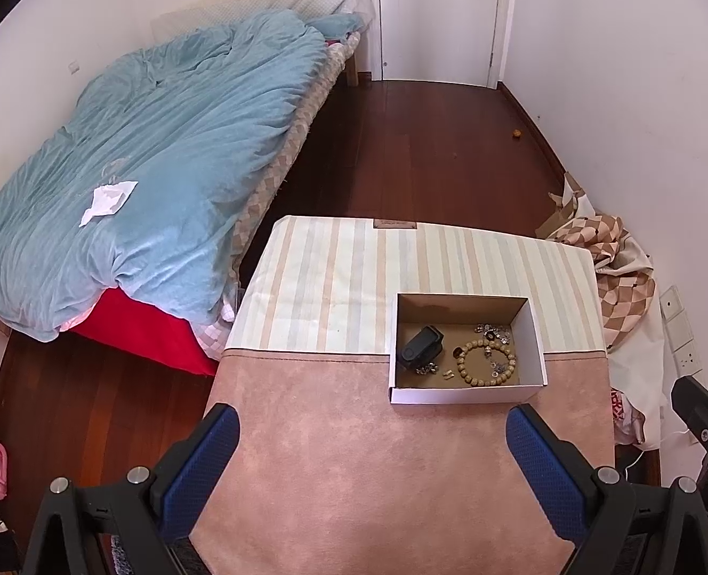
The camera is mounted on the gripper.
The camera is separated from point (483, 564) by 10.1in.
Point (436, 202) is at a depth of 49.4in.
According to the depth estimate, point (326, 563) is 10.9in from the camera.
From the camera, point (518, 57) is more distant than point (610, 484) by 59.3in.
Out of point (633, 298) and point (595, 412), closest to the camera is point (595, 412).
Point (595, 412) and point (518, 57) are 87.4in apart.
